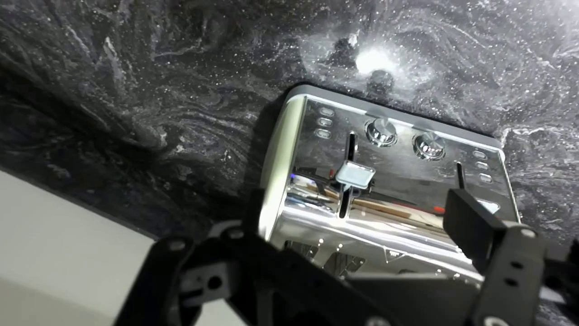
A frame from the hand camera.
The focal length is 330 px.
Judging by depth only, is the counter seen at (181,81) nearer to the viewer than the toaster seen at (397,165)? no
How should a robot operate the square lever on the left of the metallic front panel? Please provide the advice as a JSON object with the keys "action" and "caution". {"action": "Press the lever steadily along its vertical slot.", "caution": "Avoid excessive force and do not scrape the polished panel."}
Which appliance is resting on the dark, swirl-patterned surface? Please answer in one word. Toaster
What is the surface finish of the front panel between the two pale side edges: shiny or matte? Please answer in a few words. Shiny and reflective.
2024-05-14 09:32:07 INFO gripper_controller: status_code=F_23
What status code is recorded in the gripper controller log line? The recorded status code is F_23.
